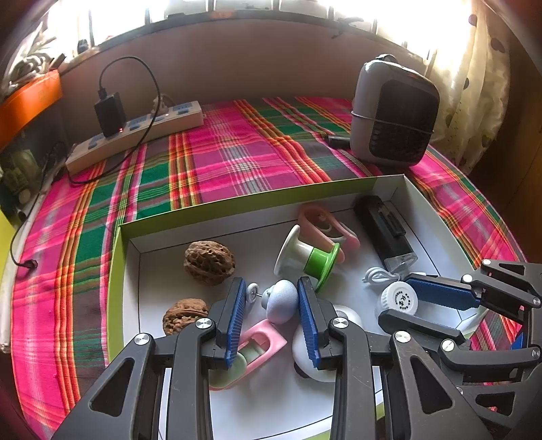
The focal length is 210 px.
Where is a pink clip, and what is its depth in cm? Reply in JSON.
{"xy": [317, 222], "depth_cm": 14.6}
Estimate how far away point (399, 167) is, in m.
0.23
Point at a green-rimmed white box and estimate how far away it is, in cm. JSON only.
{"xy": [275, 403], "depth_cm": 8.6}
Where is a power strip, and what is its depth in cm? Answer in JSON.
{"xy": [183, 116], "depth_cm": 26.1}
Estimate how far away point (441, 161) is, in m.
0.28
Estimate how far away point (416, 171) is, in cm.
23.8
